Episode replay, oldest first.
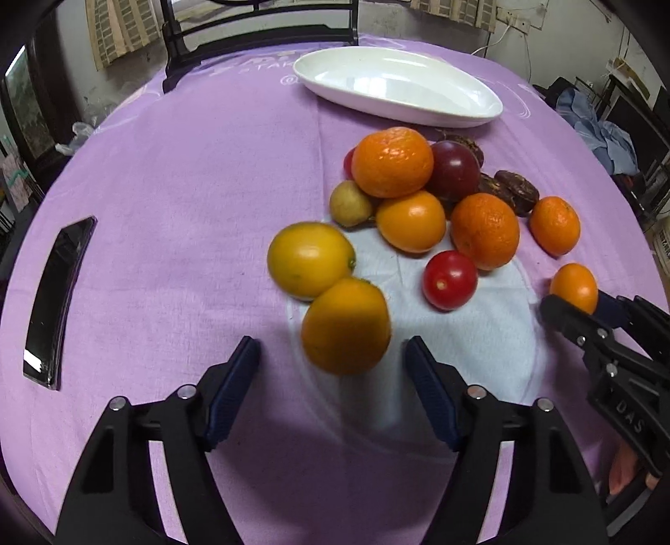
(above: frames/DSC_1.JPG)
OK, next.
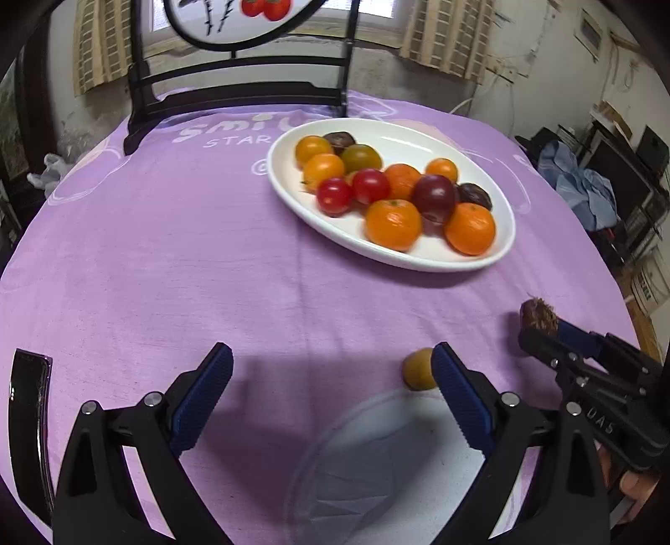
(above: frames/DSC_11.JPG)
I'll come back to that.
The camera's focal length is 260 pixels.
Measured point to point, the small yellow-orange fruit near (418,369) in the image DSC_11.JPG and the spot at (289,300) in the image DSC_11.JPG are 9.1 cm apart.
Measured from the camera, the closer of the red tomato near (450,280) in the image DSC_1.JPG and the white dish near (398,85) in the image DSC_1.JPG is the red tomato.
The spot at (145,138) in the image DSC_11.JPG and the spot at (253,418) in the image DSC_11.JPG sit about 44.6 cm from each other.
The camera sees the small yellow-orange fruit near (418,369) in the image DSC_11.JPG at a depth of 13.2 cm.
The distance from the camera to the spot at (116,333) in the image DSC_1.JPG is 11.8 cm.
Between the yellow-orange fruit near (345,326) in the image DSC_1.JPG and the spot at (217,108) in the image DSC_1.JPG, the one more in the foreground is the yellow-orange fruit near (345,326) in the image DSC_1.JPG.
